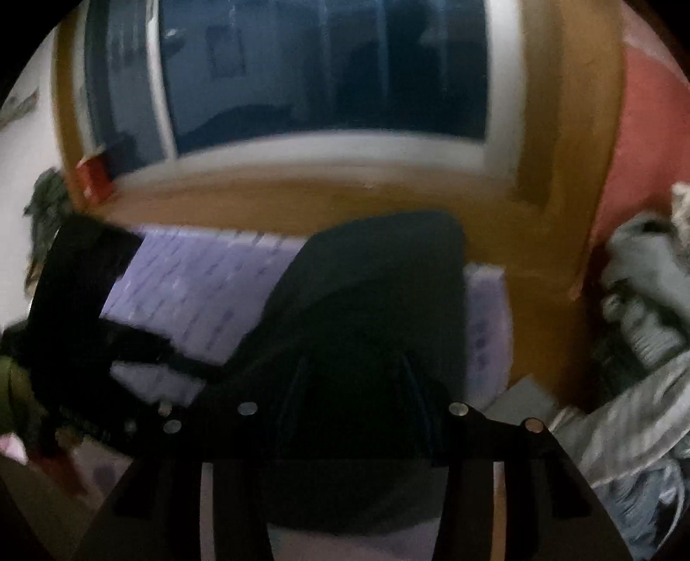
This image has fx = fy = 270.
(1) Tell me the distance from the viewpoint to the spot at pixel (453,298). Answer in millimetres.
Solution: 171 mm
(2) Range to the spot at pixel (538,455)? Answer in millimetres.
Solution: 46 mm
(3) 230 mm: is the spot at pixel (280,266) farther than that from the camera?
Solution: Yep
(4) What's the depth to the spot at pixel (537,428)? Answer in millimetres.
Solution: 56 mm
